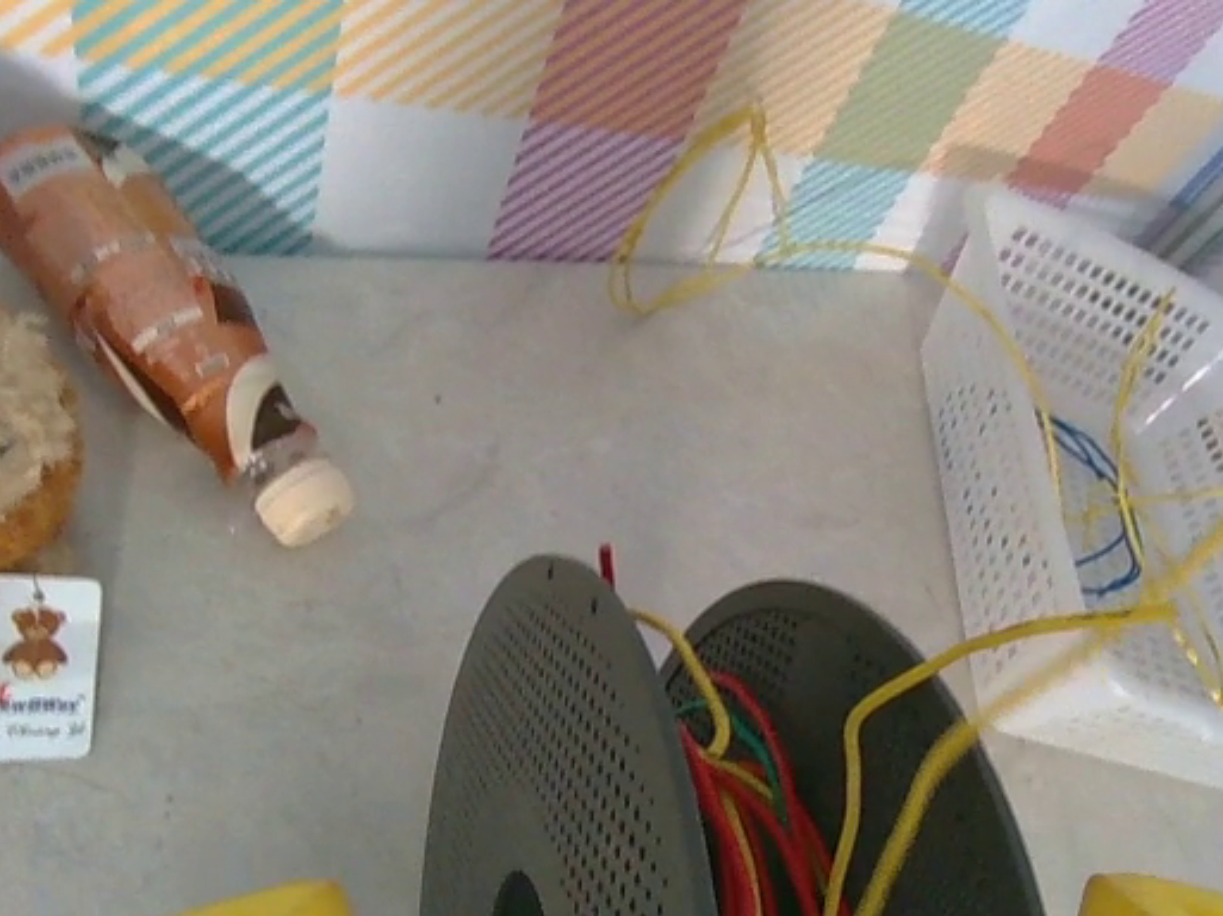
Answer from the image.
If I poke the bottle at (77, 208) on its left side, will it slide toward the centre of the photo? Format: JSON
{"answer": "yes"}
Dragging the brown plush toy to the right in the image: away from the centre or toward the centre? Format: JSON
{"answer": "toward the centre"}
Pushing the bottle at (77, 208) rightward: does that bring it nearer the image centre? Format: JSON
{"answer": "yes"}
